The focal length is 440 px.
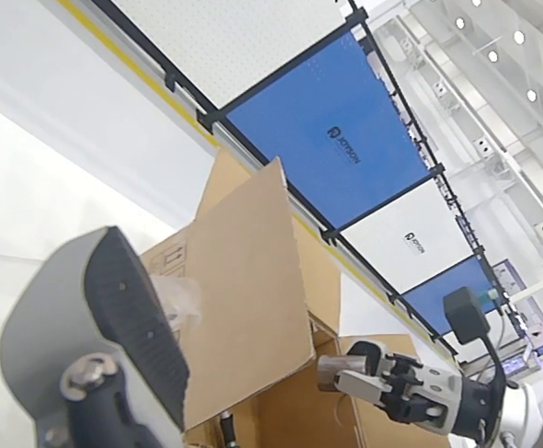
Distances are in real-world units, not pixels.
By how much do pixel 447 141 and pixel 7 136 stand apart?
10.194 m

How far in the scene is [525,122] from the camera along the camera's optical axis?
31.882ft

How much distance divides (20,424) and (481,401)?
41.3cm

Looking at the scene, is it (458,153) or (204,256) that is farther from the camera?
(458,153)

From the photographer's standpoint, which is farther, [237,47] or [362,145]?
[362,145]

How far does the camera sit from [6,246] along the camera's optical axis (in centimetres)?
48.6

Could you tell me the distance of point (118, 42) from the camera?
2.420m

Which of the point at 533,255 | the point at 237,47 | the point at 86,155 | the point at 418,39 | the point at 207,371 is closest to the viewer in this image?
the point at 207,371

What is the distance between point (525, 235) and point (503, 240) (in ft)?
1.476

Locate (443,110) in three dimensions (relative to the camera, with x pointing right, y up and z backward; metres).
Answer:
(3.988, 2.671, -9.828)

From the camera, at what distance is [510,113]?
9.869 metres

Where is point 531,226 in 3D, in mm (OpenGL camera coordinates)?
(5502, -43, -8555)

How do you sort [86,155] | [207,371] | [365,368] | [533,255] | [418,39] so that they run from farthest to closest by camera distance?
[418,39] → [533,255] → [86,155] → [365,368] → [207,371]

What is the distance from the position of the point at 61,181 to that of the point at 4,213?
0.103m

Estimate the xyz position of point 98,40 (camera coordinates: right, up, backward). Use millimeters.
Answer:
(-816, 870, -2249)

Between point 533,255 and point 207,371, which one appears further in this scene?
point 533,255

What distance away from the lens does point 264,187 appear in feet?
1.382

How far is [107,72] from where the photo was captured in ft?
7.083

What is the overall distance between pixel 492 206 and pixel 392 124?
724.8 centimetres

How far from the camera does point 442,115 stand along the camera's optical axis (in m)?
9.810

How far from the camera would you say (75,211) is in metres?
0.593

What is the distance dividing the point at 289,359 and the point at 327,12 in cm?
252.6

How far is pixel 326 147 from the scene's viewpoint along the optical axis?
311.8 cm
